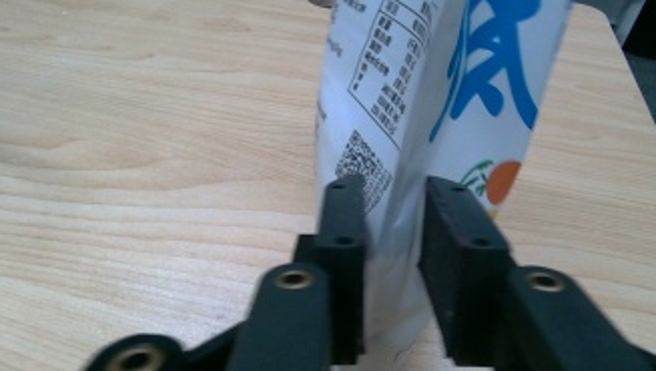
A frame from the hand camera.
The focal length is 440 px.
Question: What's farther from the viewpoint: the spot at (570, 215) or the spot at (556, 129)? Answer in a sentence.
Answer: Of the pair the spot at (570, 215) and the spot at (556, 129), the one farther out is the spot at (556, 129).

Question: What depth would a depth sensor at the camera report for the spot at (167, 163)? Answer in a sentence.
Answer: The distance from the camera to the spot at (167, 163) comes out to 23.0 cm.

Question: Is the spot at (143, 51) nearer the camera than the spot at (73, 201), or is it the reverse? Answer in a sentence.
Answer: Of the two, the spot at (143, 51) and the spot at (73, 201), the one nearest the camera is the spot at (73, 201).

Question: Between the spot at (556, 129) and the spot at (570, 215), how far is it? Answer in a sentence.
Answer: The 3D distance between the spot at (570, 215) and the spot at (556, 129) comes to 7.5 cm.

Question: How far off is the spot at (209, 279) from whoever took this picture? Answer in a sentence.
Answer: The spot at (209, 279) has a depth from the camera of 17.8 cm.

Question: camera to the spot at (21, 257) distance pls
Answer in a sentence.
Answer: Along the camera's viewing axis, the spot at (21, 257) is 18.6 cm out.

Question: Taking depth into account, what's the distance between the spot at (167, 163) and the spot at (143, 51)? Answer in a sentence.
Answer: The distance from the spot at (167, 163) to the spot at (143, 51) is 13.1 cm.

